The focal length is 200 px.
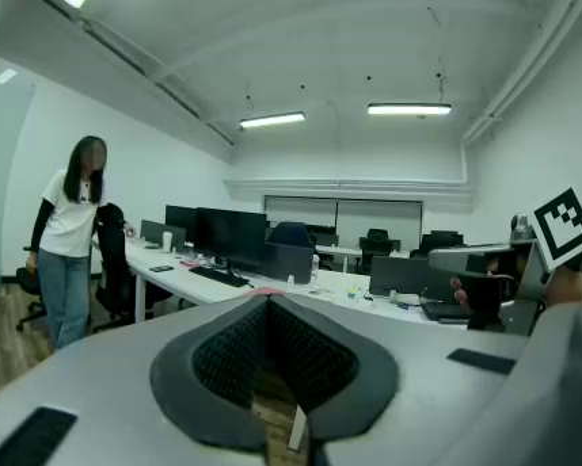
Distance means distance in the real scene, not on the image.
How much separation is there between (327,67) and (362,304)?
122.12 inches

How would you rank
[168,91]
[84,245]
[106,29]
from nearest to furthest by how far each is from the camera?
[84,245], [106,29], [168,91]

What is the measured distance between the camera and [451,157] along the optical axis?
11.348ft

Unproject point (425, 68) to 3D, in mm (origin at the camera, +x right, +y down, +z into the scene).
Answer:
(2022, -2223, 2095)

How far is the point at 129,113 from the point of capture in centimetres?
222.8

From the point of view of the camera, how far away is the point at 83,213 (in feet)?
2.97

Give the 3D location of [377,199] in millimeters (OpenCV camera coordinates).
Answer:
(1894, -675, 4293)

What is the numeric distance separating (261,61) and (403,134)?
10.393ft

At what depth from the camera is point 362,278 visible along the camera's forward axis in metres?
1.74

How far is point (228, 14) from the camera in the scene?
59.47 inches

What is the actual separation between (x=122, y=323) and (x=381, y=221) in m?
4.55

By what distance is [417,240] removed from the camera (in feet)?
13.34

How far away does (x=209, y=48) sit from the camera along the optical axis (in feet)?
6.17

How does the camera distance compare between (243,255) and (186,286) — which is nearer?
(186,286)

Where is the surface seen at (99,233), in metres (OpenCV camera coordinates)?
(-1.355, 0.066, 1.120)

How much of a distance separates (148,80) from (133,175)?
5.674ft

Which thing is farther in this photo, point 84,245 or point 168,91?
point 168,91

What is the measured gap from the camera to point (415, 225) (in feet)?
13.35

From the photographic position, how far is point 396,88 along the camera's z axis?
2.64 meters

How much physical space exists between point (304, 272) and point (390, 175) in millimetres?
3445

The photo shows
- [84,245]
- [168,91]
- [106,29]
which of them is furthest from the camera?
[168,91]

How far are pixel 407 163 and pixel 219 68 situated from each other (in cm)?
395.6

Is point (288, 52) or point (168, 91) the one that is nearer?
point (288, 52)
